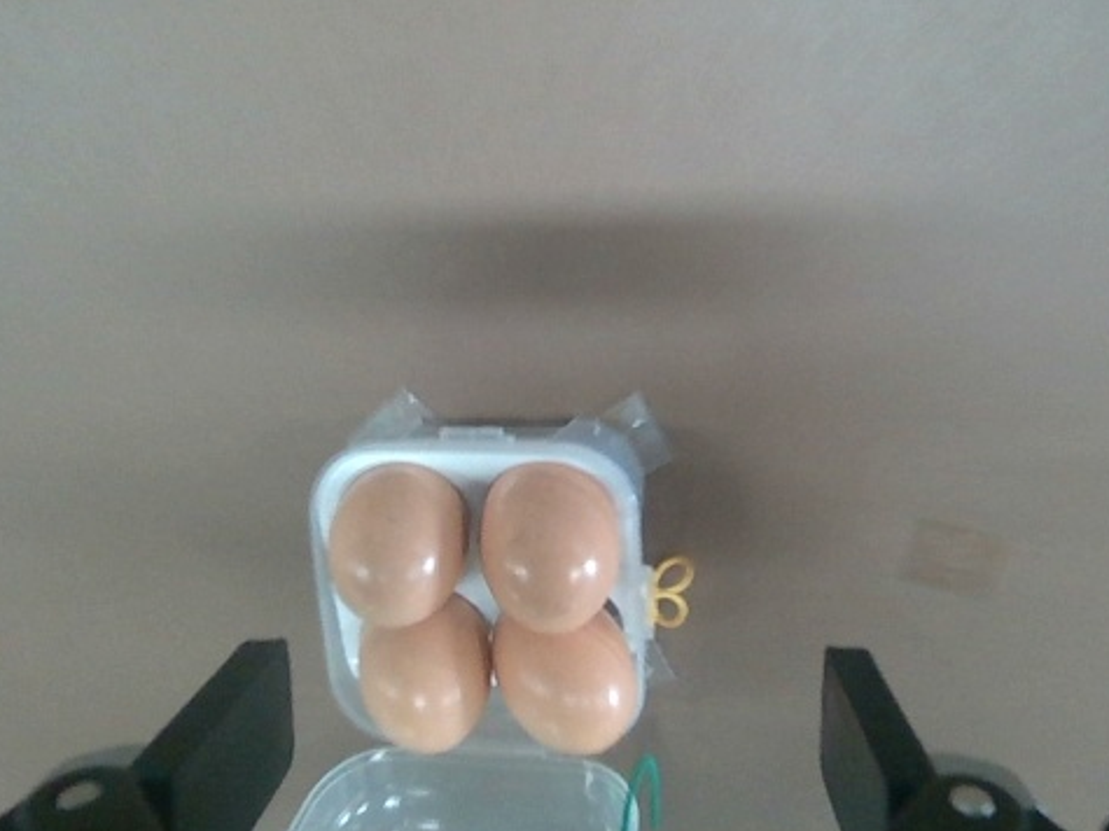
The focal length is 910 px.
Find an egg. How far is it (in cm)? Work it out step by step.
Location: (398, 533)
Endpoints: (396, 463), (396, 626)
Size in pixels = 626 - 463 = 163 px
Physical size: about 4.7 cm
Distance = focal length * physical size / size in pixels = 910 * 4.7 / 163 = 26.2 cm
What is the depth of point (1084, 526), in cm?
28.1
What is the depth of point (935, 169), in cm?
26.5
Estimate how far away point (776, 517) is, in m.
0.294
